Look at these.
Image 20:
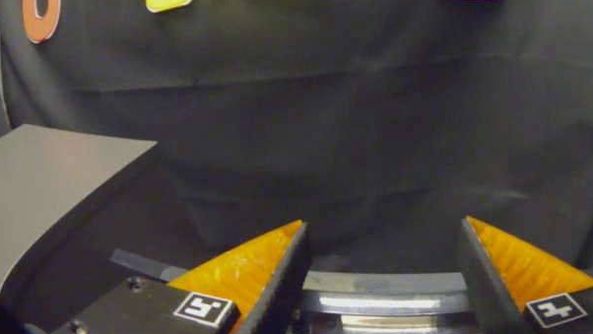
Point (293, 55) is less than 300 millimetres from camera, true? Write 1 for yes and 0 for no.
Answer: 0
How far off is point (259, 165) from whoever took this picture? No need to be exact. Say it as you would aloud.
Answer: Seven hundred thirteen millimetres
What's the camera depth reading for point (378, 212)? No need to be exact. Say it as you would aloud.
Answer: Seven hundred fifty-one millimetres
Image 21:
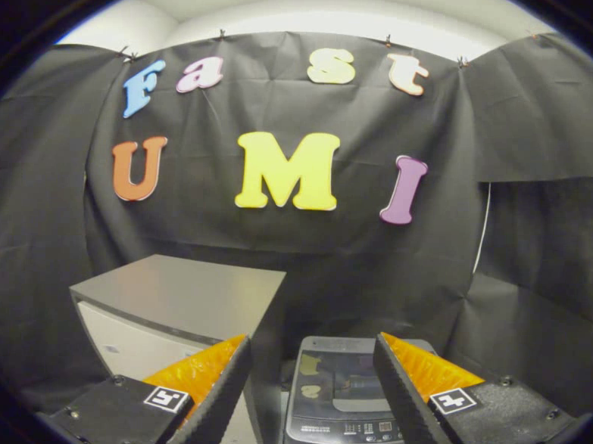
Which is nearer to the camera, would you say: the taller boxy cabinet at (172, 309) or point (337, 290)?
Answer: The taller boxy cabinet at (172, 309)
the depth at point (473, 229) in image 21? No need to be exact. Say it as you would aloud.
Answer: Seven hundred ninety-eight millimetres
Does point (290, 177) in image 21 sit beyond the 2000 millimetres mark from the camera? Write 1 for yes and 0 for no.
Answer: 0
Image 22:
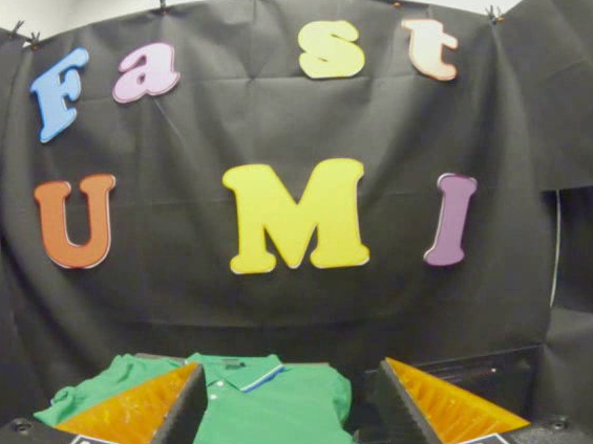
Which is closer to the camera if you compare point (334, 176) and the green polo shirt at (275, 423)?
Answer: The green polo shirt at (275, 423)
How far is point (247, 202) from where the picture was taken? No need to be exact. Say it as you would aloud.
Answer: Eight hundred fifty-two millimetres
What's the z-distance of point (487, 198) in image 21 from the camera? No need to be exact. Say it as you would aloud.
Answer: Seven hundred seventy-four millimetres
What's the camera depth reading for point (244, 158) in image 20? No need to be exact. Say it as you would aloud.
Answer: Seven hundred eight millimetres
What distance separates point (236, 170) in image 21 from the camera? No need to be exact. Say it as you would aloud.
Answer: Eight hundred forty-six millimetres
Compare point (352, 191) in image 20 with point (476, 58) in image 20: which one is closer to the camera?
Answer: Point (476, 58) in image 20
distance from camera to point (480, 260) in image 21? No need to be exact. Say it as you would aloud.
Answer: Seven hundred seventy-six millimetres
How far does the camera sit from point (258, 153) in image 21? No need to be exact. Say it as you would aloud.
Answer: Eight hundred thirty millimetres
